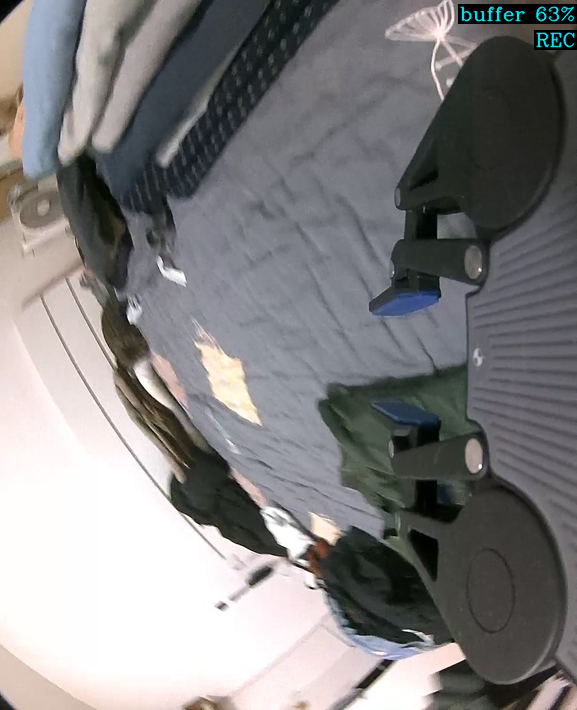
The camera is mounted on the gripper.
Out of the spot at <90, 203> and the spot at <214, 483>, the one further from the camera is the spot at <214, 483>.
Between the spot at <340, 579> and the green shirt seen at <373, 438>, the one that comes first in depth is the green shirt seen at <373, 438>.
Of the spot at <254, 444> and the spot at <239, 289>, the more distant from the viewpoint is the spot at <254, 444>.
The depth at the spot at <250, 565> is 176.2 cm.
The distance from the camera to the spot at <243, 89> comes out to 20.0 cm.
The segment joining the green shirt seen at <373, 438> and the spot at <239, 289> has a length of 26.0 cm.
